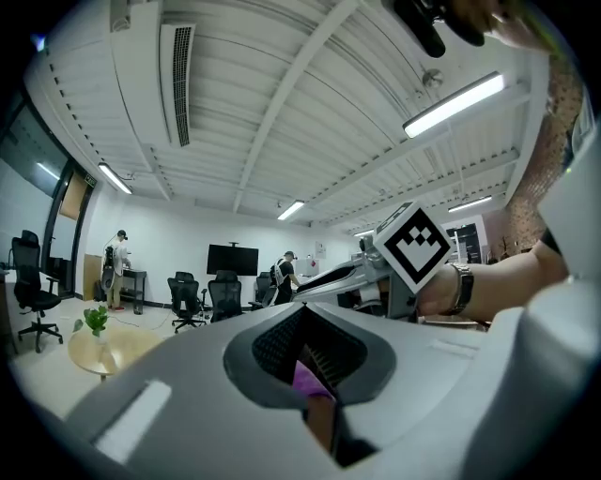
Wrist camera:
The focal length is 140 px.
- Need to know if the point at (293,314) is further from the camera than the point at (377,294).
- No
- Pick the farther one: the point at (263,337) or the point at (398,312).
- The point at (398,312)
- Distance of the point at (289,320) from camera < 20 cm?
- Yes
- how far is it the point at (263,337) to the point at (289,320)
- Approximately 2.5 cm
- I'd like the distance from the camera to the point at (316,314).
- Approximately 8.8 cm
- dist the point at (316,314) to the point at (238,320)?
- Approximately 5.0 cm
